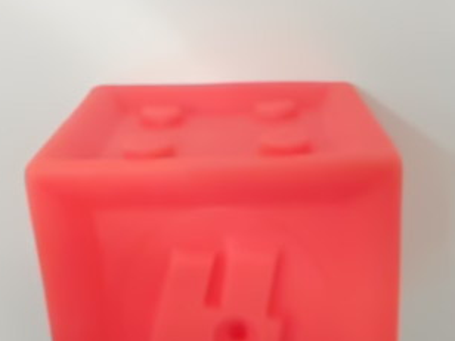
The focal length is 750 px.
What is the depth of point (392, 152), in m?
0.108
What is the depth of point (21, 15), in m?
0.150
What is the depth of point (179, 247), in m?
0.113
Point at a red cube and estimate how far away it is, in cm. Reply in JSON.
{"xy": [216, 220], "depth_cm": 11.2}
